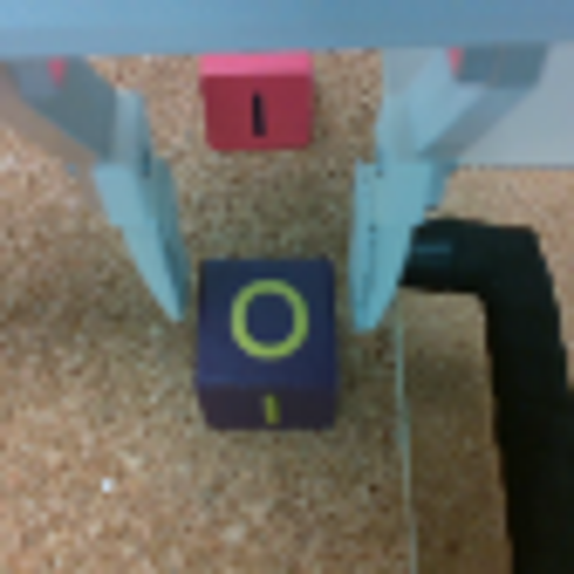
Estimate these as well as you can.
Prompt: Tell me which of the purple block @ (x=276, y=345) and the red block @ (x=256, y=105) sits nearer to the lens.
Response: the purple block

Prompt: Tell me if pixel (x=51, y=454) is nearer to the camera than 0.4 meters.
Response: yes

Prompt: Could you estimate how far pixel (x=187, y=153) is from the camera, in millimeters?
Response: approx. 245 millimeters

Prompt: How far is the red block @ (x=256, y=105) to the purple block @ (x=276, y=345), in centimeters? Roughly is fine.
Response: approx. 10 centimeters

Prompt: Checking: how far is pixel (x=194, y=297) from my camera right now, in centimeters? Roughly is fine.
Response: approx. 22 centimeters

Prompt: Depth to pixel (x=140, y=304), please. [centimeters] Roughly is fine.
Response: approx. 22 centimeters

